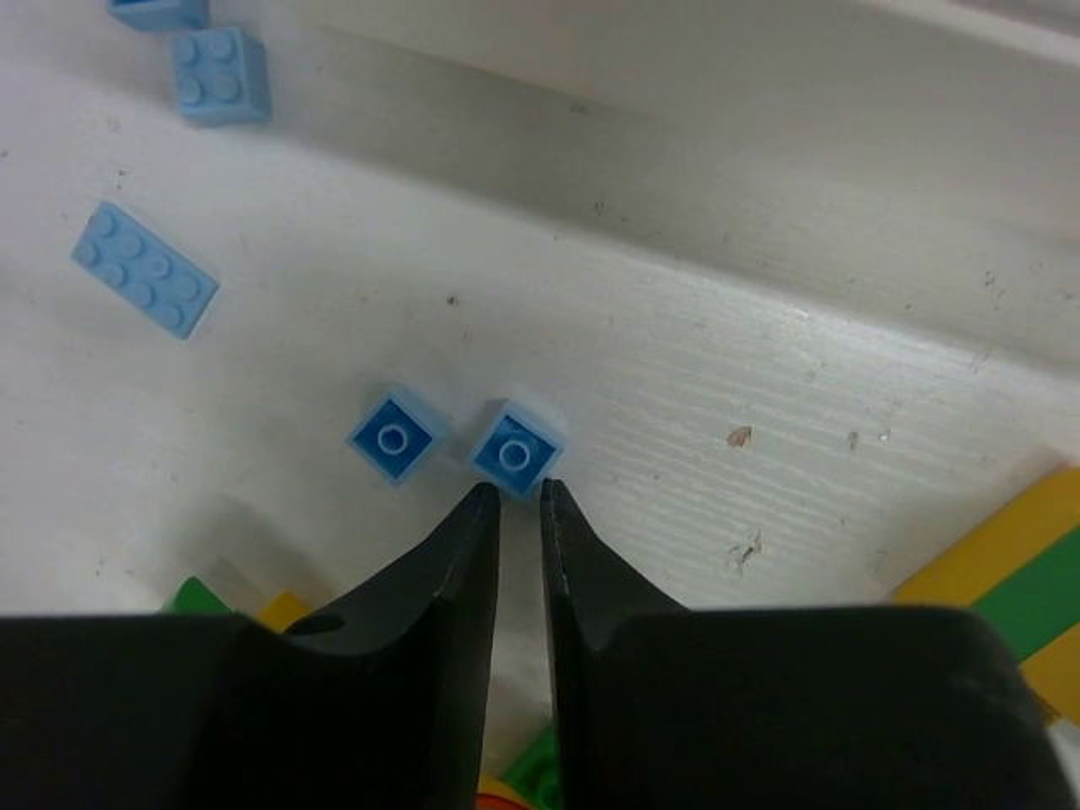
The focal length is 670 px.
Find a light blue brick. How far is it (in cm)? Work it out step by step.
Position in the image: (518, 448)
Opposite edges: (488, 430), (545, 472)
Span in the image = sqrt((545 - 488)**2 + (472 - 430)**2) = 71 px
Physical span ~ 1.5 cm
Distance from the camera = focal length * physical span / span in the image = 670 * 1.5 / 71 = 14.2 cm
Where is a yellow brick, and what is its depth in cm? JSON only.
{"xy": [1025, 527], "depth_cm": 13.7}
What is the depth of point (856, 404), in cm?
14.5
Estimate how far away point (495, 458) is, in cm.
14.6
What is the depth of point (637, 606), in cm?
8.0
